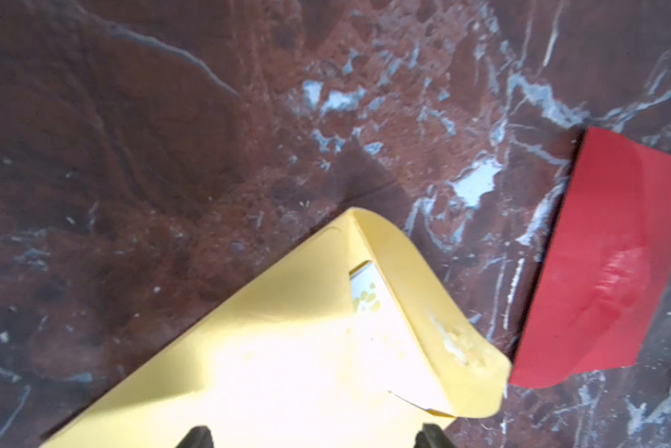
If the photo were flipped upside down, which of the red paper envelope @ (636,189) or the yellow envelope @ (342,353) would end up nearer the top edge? The yellow envelope
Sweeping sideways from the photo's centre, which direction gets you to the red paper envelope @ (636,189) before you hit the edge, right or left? Right
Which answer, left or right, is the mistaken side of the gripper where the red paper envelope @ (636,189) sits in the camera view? Left
